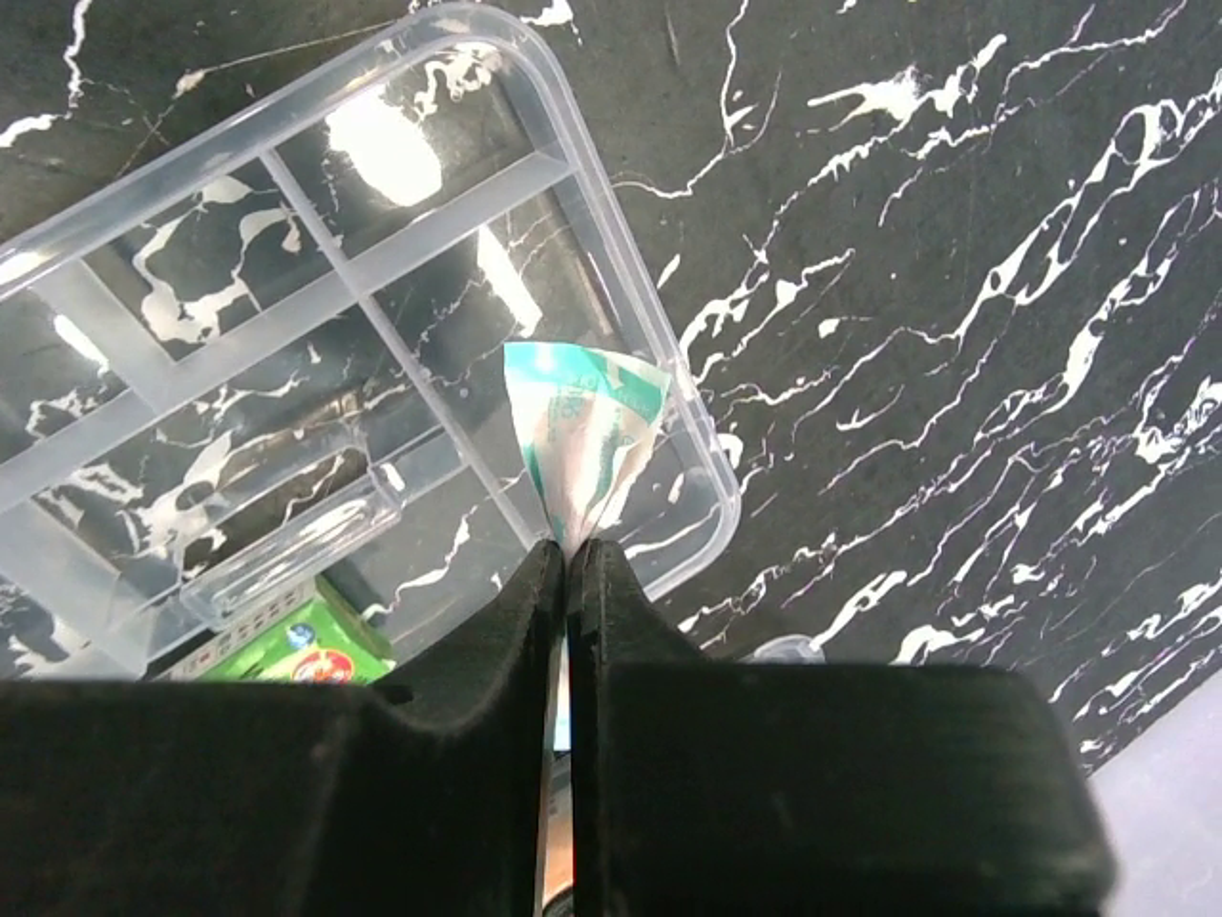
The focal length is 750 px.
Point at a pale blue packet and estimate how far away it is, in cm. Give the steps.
Pixel: (587, 405)
Opposite edges: (522, 449), (652, 449)
Apparent size = 652 - 522 = 130 px
Actual size ≈ 2.5 cm
Depth = focal length · actual size / apparent size = 750 · 2.5 / 130 = 14.4 cm
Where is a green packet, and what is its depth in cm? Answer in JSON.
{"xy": [319, 640], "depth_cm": 19.1}
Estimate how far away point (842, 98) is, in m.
0.198
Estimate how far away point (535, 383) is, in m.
0.137
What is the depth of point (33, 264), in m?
0.150
